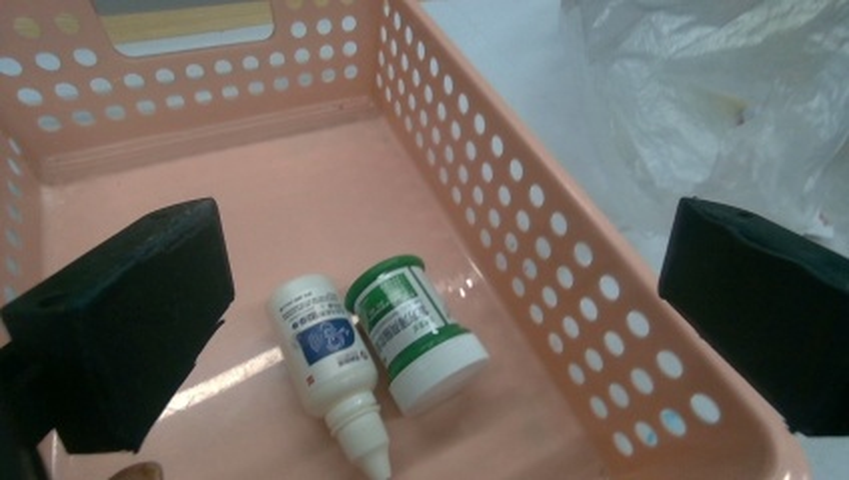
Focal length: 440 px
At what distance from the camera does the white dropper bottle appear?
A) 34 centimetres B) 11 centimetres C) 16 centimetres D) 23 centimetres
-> C
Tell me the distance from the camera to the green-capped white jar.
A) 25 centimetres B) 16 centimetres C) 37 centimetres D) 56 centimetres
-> B
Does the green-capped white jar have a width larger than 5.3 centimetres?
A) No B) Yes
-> A
